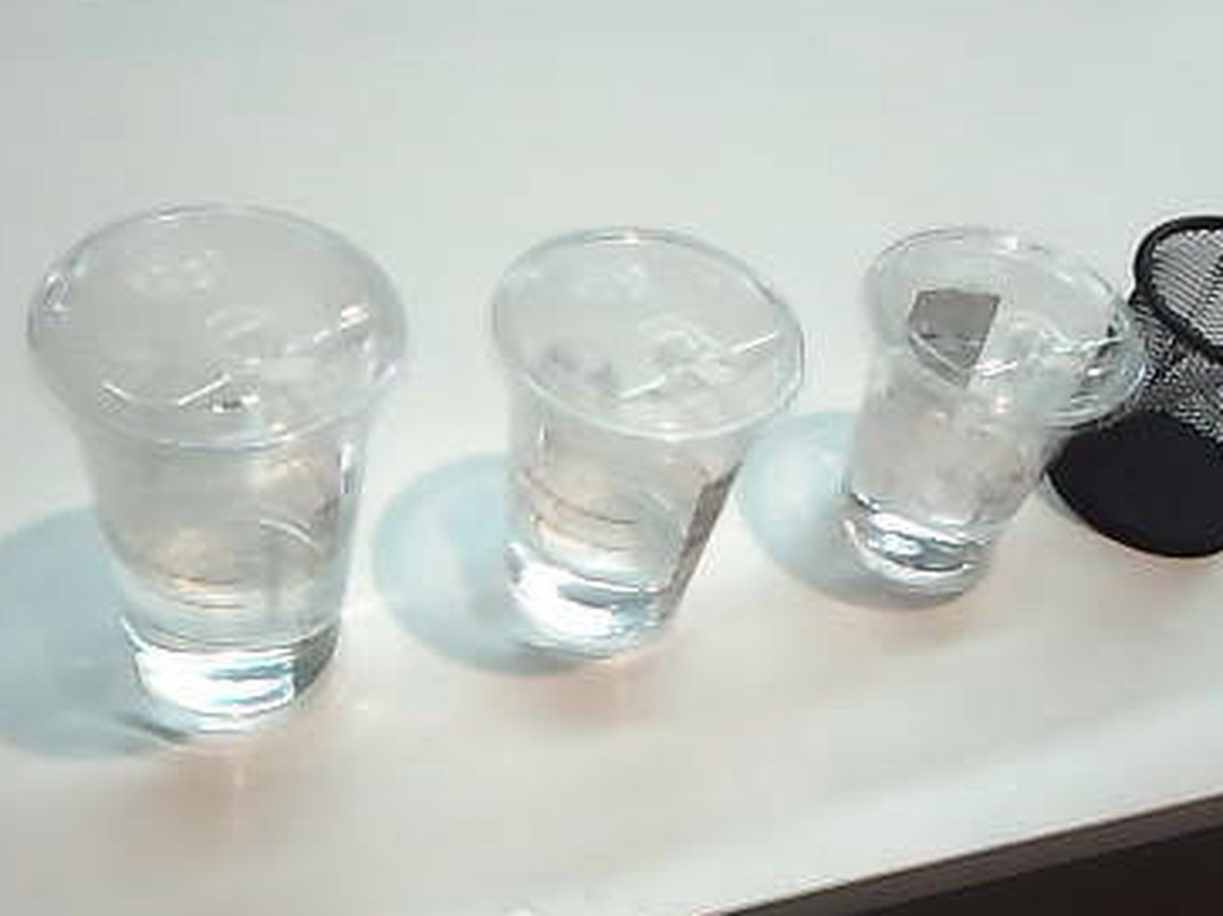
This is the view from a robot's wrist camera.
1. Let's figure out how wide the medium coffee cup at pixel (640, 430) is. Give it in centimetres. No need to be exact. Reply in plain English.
The medium coffee cup at pixel (640, 430) has a width of 8cm.
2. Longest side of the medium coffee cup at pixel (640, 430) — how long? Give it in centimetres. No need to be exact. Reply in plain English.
Judging from the image, the medium coffee cup at pixel (640, 430) is about 13cm long.
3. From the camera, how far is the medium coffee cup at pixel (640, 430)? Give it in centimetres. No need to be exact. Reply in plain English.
The range from the camera to the medium coffee cup at pixel (640, 430) is 44cm.
